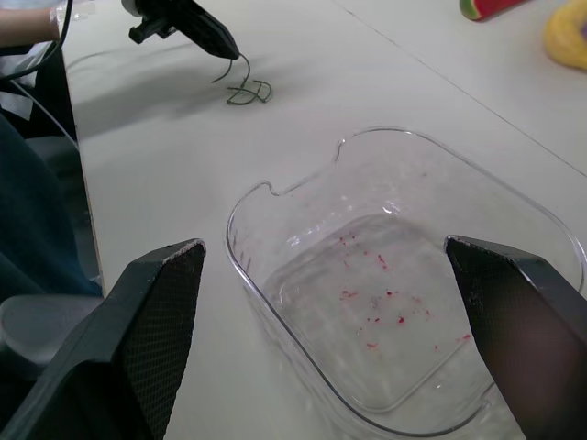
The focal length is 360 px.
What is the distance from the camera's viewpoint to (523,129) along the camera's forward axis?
1.113 feet

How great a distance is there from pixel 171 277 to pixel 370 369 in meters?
0.173

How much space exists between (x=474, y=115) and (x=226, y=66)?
28.5 centimetres

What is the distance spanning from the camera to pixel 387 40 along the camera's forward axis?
0.455 metres

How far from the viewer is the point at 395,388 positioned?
20.6 cm

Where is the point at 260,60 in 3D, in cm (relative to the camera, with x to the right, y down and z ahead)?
(-3.9, -19.9, 43.8)

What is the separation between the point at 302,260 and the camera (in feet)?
0.860

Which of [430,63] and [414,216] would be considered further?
[430,63]

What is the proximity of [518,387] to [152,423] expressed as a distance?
0.070 m

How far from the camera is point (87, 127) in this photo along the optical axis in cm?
37.8

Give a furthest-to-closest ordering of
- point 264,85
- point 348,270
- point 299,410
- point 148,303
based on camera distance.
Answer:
1. point 264,85
2. point 348,270
3. point 299,410
4. point 148,303

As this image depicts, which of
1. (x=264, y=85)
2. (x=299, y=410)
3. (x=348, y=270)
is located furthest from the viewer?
(x=264, y=85)

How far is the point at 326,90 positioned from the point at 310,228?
0.620ft

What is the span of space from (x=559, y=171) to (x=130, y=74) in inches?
18.34

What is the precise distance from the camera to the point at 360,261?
0.848 feet

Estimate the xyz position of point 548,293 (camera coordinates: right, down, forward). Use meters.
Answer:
(0.046, 0.013, 0.064)

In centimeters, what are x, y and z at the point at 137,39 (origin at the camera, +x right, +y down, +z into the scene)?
(-16.6, -19.5, 38.0)

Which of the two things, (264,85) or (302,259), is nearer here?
(302,259)

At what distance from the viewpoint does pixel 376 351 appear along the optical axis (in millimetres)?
221

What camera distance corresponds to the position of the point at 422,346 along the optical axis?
0.221 metres

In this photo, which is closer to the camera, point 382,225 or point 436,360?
point 436,360

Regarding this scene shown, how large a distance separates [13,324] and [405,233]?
0.370m

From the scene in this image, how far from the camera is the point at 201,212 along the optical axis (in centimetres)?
29.5
